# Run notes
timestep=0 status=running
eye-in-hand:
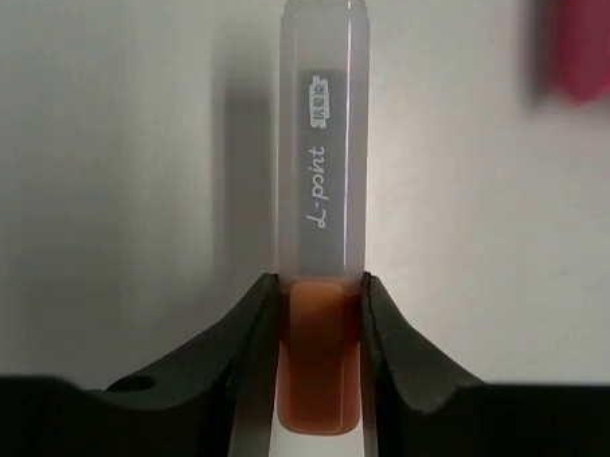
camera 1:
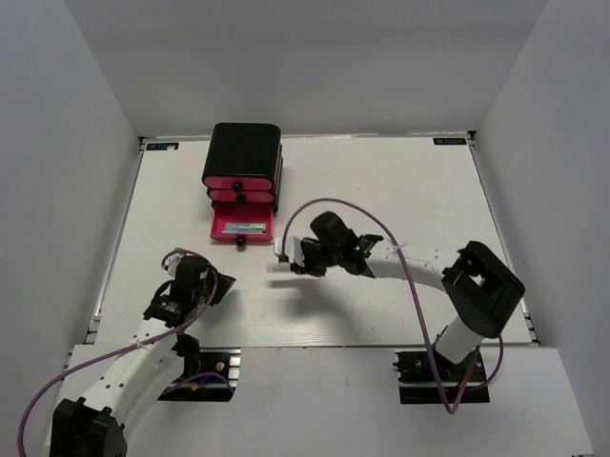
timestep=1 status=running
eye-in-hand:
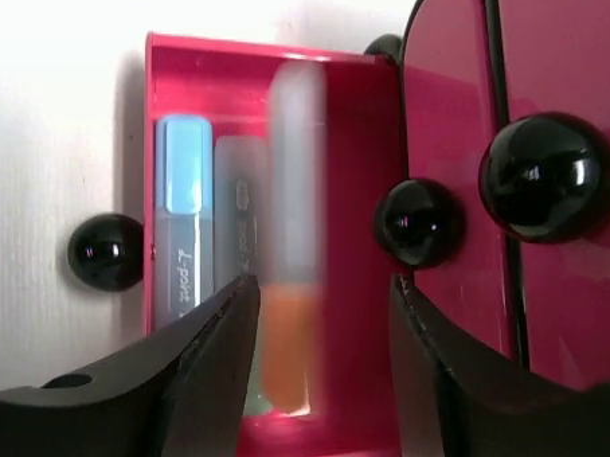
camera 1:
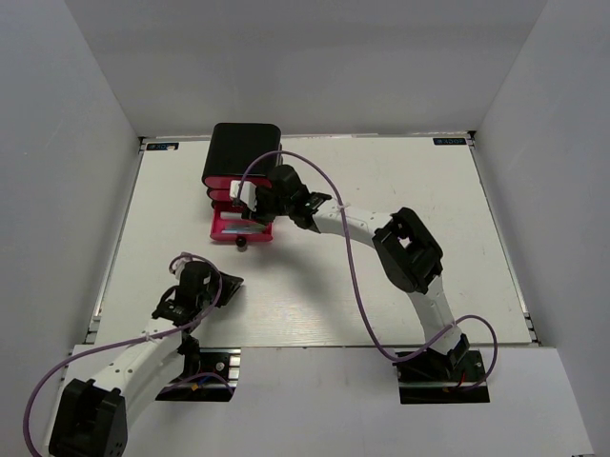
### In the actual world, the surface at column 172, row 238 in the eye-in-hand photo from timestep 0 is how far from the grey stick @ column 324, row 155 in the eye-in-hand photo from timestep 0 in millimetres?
89

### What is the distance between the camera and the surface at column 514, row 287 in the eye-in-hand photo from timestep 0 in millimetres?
213

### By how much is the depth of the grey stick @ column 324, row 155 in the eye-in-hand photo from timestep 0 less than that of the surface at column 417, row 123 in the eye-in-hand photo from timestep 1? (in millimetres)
71

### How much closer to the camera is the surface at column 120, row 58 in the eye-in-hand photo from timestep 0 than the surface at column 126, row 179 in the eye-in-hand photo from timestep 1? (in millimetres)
47

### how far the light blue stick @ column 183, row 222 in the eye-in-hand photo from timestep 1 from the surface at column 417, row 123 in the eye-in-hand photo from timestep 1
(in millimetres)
100

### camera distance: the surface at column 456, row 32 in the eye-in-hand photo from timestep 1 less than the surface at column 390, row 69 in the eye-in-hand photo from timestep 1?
Yes

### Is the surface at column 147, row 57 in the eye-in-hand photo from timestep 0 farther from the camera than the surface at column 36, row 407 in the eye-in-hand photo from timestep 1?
Yes

